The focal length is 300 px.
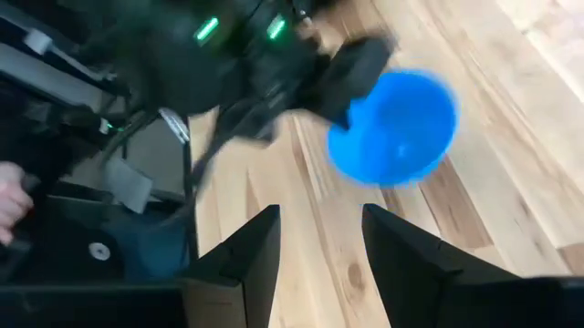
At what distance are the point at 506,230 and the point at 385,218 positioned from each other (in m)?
0.286

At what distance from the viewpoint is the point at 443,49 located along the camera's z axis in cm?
39.3

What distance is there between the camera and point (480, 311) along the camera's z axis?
4.9 centimetres

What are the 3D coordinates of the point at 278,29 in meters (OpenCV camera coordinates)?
(-0.015, -0.104, 0.224)

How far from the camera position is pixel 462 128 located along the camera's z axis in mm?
352

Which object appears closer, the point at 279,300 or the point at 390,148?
the point at 390,148

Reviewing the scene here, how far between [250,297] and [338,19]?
0.524 m

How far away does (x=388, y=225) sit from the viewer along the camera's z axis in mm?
85

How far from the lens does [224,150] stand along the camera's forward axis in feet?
1.765

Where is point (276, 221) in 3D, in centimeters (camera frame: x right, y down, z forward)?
(-0.7, 1.7, 9.1)

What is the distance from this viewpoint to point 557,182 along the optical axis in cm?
29.3

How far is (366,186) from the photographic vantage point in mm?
388

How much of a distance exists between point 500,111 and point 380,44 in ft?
0.727

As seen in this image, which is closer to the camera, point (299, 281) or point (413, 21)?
point (299, 281)

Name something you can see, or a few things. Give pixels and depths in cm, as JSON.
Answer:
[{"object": "blue bowl", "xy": [394, 128], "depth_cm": 31.6}]

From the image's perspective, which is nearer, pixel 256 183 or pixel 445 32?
pixel 445 32

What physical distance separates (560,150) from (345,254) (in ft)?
0.840

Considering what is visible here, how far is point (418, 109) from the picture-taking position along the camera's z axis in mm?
294
